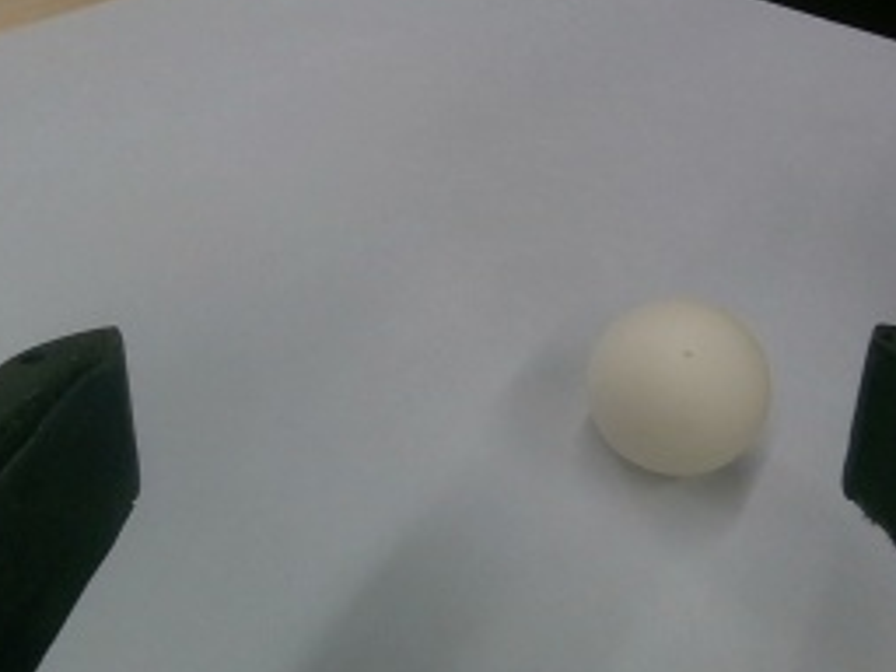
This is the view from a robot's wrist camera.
How far from the camera would you say the white ping-pong ball is? (Unit: cm) 15.7 centimeters.
Can you estimate how wide the white ping-pong ball actually is? (Unit: cm) 3.7 centimeters.
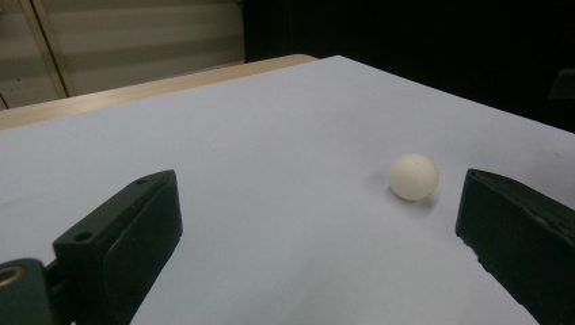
How far from the camera would you say the white ping-pong ball is? (Unit: cm) 23.2 centimeters.
